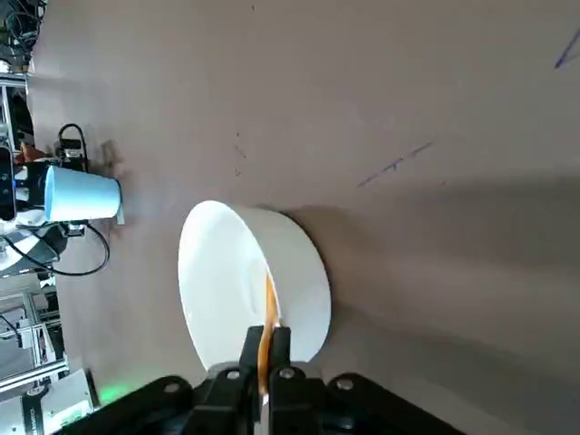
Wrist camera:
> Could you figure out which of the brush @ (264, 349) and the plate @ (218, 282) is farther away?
The plate.
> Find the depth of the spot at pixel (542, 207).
Approx. 11.8 centimeters.
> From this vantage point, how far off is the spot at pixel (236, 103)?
Approx. 25.3 centimeters.
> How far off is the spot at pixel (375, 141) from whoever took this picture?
Approx. 16.7 centimeters.
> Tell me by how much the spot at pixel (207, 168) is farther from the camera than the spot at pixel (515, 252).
Approx. 17.1 centimeters.
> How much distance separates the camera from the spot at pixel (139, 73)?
Approx. 40.0 centimeters.
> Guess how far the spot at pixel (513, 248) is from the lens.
Approx. 12.7 centimeters.
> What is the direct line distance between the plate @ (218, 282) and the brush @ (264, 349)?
Approx. 12.7 centimeters.
